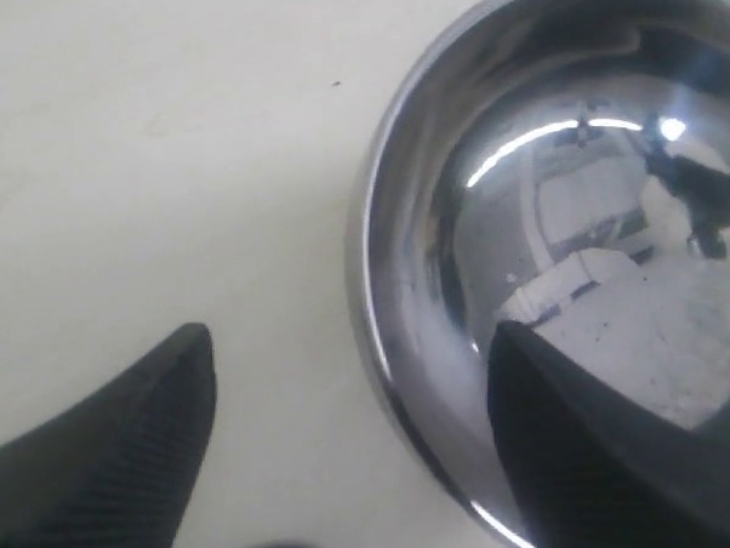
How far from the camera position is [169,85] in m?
0.19

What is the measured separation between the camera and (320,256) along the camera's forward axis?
18.9cm

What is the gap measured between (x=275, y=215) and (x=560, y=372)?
114 mm

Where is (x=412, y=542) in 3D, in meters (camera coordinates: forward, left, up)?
(0.179, -0.014, -0.078)

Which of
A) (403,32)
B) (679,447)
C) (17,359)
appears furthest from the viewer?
(403,32)

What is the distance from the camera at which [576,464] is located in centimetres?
8.7

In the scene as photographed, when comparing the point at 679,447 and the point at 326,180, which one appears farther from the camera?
the point at 326,180

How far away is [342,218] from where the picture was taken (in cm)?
19.3

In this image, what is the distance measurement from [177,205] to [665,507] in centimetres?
15.6

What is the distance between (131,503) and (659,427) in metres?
0.07

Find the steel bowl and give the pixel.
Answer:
[554, 228]

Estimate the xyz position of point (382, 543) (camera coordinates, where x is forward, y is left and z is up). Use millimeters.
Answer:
(178, -5, -78)

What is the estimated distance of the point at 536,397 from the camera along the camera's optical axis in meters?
0.10

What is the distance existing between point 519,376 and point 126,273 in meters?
0.12

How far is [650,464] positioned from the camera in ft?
0.24

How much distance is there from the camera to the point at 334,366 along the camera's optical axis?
0.18 metres

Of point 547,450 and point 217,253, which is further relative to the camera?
point 217,253

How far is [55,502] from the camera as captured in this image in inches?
2.58
